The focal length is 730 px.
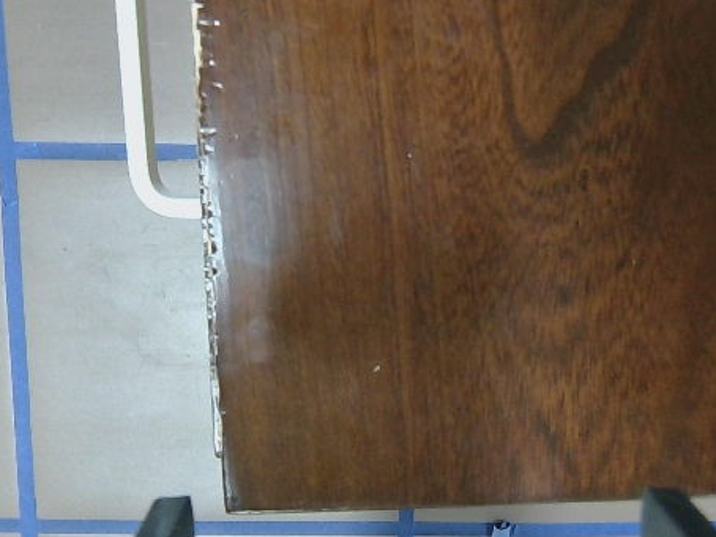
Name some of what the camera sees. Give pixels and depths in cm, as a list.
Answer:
- white handle (134, 55): 27.0 cm

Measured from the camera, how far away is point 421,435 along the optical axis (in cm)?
24.2

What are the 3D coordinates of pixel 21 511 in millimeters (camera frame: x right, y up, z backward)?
(-215, -155, -471)

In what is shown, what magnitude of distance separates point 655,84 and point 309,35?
0.105 m

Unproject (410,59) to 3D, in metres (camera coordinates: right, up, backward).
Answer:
(0.016, 0.063, -0.216)

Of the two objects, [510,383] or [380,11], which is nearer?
[380,11]

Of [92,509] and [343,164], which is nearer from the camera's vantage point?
[343,164]

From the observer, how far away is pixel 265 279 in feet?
0.751

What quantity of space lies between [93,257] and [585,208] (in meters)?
0.312

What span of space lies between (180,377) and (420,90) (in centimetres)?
29.5

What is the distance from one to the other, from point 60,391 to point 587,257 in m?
0.350

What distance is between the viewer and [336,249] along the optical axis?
22.8 centimetres

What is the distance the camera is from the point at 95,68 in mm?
417

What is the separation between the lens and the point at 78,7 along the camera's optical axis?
41.0 centimetres

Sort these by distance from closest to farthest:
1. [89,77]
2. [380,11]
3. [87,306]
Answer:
[380,11], [89,77], [87,306]

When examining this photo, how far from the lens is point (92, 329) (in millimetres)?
448

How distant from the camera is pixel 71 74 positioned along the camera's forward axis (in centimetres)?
41.8

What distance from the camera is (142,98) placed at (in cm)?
27.3
